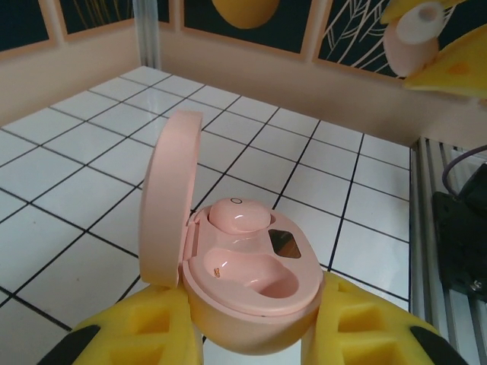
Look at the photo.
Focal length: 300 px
The pink charging case near <246, 264> is the target; the vertical direction the lid needs to travel in the image is down.
Compared with the pink charging case near <246, 264>, the lid sits to the left in the photo.
The move from the seated pink earbud near <236, 216> to the lid near <171, 169> in camera left/right, up/down and forward/back is 14 mm left, 14 mm up and 30 mm back.
